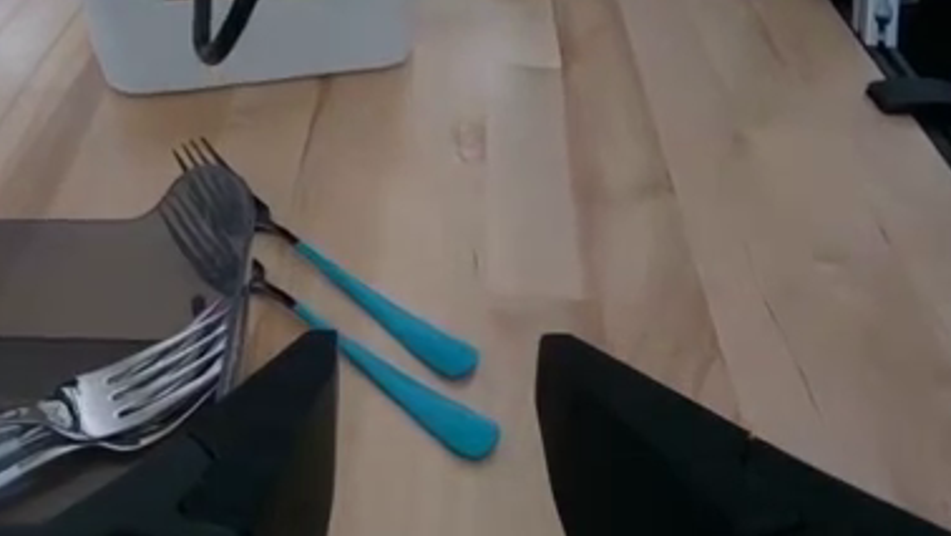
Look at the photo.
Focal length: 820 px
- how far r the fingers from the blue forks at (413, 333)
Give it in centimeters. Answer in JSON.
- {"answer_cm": 21.1}
